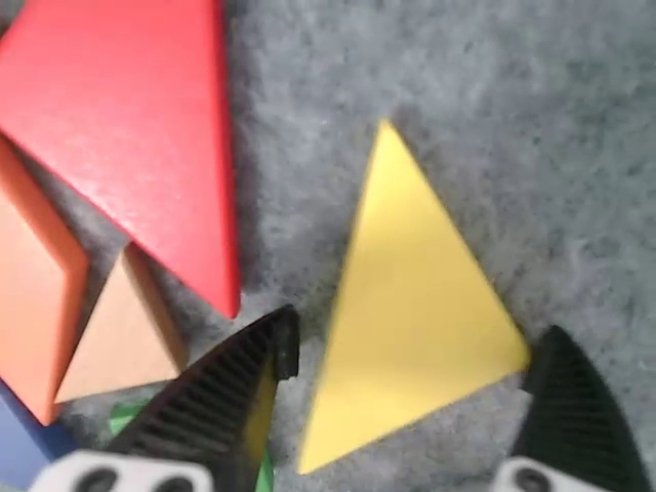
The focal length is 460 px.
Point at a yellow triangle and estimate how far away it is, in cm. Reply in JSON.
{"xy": [422, 333], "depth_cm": 11.0}
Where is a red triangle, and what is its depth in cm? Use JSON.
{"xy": [113, 84], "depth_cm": 9.2}
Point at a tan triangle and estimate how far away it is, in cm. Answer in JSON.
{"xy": [130, 345], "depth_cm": 11.0}
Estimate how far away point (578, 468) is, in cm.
7.6
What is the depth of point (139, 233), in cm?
10.2
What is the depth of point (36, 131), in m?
0.093
